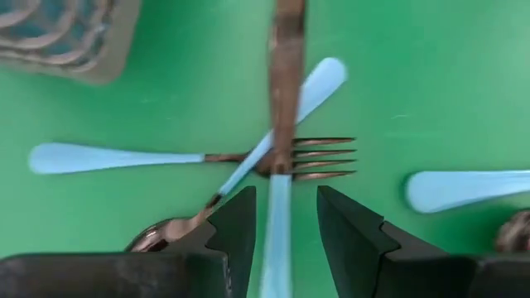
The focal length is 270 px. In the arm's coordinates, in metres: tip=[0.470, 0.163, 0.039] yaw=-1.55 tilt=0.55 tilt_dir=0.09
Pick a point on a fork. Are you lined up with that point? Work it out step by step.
Fork: at (55, 157)
Going straight down, the gripper lands at: (289, 200)
Error right in the image ~ -0.128 m
Error up in the image ~ 0.023 m
Image right, in the arm's axes = (cos(yaw), sin(yaw)) = (cos(-1.55), sin(-1.55)) = (0.021, -1.000)
Image up, in the arm's axes = (-sin(yaw), cos(yaw)) = (1.000, 0.021)
Move = error right * image right + error up * image up = -0.128 * (0.021, -1.000) + 0.023 * (1.000, 0.021) = (0.020, 0.128) m
Goal = tip + move = (0.470, 0.163) + (0.020, 0.128) = (0.490, 0.291) m
Length of the move = sqrt(0.020**2 + 0.128**2) = 0.130 m
Lined up (within 0.02 m)? 0.130 >= 0.02, so no
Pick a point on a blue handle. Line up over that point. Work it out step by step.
Blue handle: at (277, 284)
Going straight down, the gripper lands at: (289, 200)
Error right in the image ~ -0.007 m
Error up in the image ~ -0.042 m
Image right, in the arm's axes = (cos(yaw), sin(yaw)) = (cos(-1.55), sin(-1.55)) = (0.021, -1.000)
Image up, in the arm's axes = (-sin(yaw), cos(yaw)) = (1.000, 0.021)
Move = error right * image right + error up * image up = -0.007 * (0.021, -1.000) + (-0.042) * (1.000, 0.021) = (-0.042, 0.006) m
Goal = tip + move = (0.470, 0.163) + (-0.042, 0.006) = (0.428, 0.169) m
Length of the move = sqrt((-0.042)**2 + 0.006**2) = 0.042 m
Lined up already (within 0.02 m)? 0.042 >= 0.02, so no
